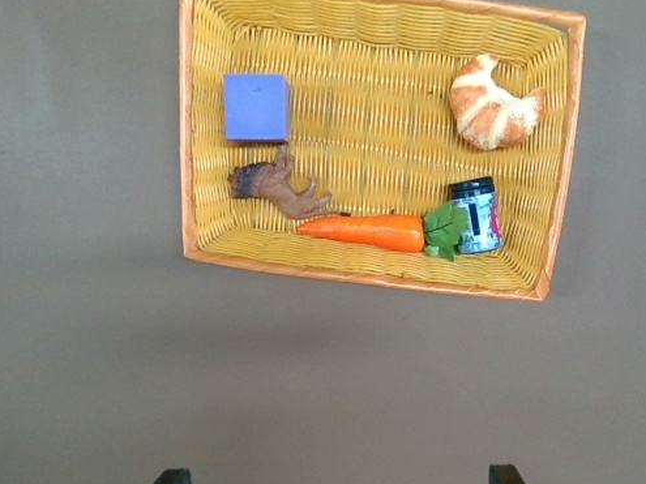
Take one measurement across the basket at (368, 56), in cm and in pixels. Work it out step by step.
Physical size ≈ 39.3 cm
Opposite edges: (181, 114), (571, 158)
Apparent size = sqrt((571 - 181)^2 + (158 - 114)^2) = 392 px
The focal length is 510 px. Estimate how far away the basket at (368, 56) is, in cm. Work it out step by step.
Distance = focal length * physical size / apparent size = 510 * 39.3 / 392 = 51.1 cm
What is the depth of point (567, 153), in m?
0.508
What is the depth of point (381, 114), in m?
0.561
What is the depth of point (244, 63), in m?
0.546
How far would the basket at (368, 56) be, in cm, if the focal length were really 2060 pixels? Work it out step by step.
Distance = focal length * physical size / apparent size = 2060 * 39.3 / 392 = 206.5 cm
